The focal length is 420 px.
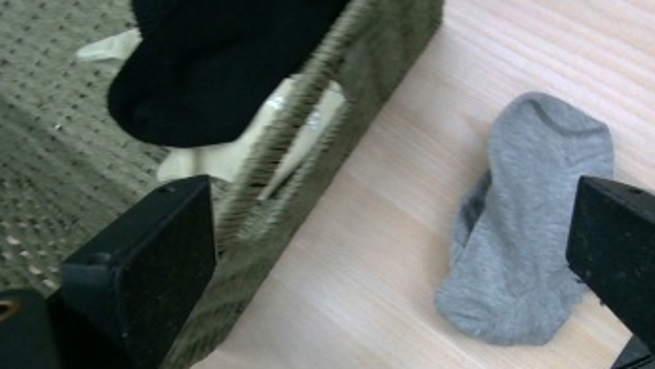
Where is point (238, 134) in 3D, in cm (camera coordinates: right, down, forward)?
(-5.3, -3.1, 25.6)

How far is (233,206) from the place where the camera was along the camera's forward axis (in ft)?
0.505

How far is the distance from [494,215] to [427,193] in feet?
0.164

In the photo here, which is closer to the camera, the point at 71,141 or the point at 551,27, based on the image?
the point at 551,27

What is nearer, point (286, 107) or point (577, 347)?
point (286, 107)

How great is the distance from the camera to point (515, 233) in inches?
7.98

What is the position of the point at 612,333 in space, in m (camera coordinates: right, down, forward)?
(0.161, 0.084, 0.225)

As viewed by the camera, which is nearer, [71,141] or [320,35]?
[320,35]

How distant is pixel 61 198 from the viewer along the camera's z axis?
0.303 metres

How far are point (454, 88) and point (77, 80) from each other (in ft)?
0.871

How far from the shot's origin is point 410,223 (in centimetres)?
25.4

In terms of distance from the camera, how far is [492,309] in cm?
21.4

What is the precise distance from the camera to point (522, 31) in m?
0.243

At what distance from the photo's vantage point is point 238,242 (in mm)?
176

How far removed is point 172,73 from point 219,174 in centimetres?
6.6

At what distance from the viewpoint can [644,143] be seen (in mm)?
225

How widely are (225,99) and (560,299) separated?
8.64 inches
